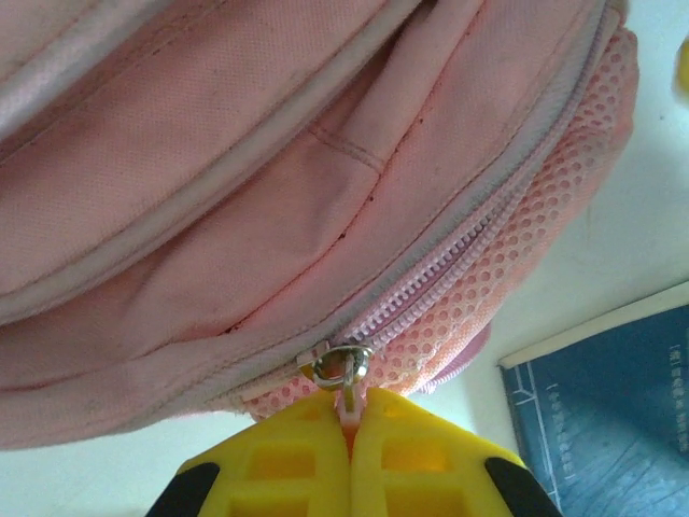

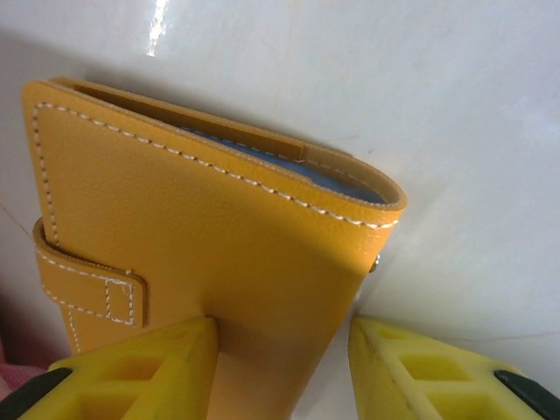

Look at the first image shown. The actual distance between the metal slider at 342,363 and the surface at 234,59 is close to 2.6 inches.
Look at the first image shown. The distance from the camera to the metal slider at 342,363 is 3.5 inches.
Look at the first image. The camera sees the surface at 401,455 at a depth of 2.8 inches.
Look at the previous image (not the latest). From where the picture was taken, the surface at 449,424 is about 2.9 inches away.
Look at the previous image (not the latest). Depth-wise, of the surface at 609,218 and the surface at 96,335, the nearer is the surface at 96,335.
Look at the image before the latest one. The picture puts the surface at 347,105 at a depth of 4.2 inches.
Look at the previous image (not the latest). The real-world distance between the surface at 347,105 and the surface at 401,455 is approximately 3.2 inches.
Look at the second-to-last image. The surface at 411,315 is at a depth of 3.8 inches.
